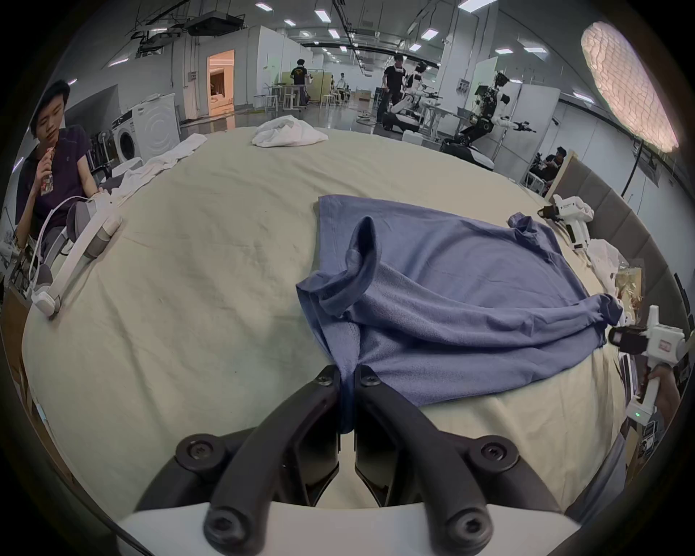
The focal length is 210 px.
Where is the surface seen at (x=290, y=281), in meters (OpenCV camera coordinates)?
(-0.059, 0.003, 0.208)

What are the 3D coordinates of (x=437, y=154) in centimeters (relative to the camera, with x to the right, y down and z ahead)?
(36.7, -51.2, 69.3)

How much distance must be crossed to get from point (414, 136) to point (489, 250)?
130.29 inches

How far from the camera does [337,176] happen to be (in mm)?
380

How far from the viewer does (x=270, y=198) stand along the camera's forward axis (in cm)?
30.1

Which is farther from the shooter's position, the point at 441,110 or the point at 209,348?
the point at 441,110

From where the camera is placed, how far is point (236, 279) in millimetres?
199

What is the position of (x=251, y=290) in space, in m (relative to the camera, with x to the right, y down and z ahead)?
(-0.098, 0.013, 0.194)

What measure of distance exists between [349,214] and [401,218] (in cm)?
7.8

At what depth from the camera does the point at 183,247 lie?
21.7cm

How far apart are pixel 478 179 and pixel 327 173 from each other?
56.6cm

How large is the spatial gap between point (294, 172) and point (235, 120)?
16.778ft

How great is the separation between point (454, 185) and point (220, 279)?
22.35 inches

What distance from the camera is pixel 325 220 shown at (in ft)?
0.888

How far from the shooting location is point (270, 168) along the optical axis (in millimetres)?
382

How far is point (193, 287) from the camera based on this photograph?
18.5 cm

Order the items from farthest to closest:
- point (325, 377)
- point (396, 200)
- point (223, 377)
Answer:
point (396, 200), point (223, 377), point (325, 377)

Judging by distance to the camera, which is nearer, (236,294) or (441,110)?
(236,294)

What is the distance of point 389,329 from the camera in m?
0.163

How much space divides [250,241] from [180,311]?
0.392ft

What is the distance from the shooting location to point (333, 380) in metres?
0.089

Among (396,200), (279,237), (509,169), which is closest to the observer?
(279,237)
